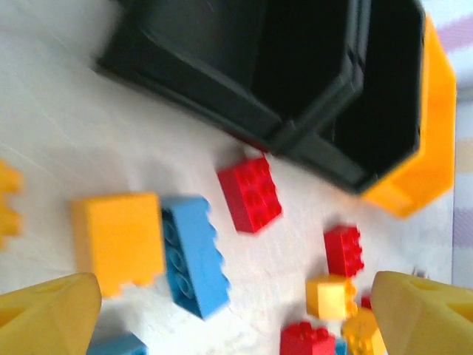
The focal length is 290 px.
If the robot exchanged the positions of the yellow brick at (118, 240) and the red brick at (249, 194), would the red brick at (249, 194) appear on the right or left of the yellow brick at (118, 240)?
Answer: left
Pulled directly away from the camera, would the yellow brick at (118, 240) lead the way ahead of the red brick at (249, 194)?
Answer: no
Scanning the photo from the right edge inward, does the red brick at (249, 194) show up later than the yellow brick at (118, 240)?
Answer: no
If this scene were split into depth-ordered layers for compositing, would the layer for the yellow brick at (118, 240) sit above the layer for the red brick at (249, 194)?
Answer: yes
